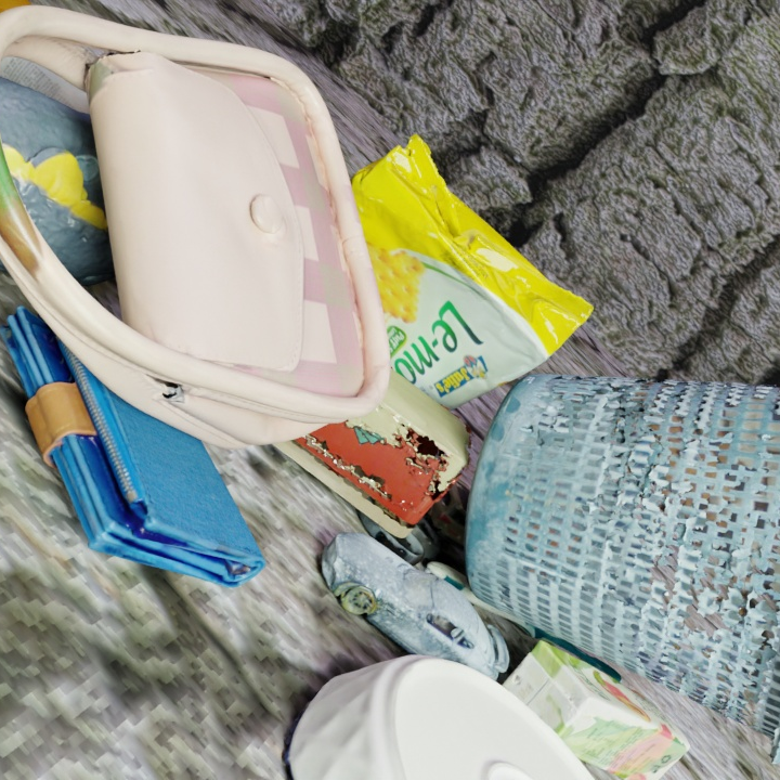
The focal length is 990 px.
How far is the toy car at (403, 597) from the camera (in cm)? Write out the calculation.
Opposite edges: (325, 547), (507, 669)
Physical size ≈ 12.1 cm
Size in the image = √((507 - 325)² + (669 - 547)²) = 219 px
Distance = focal length · physical size / size in the image = 990 · 12.1 / 219 = 54.7 cm
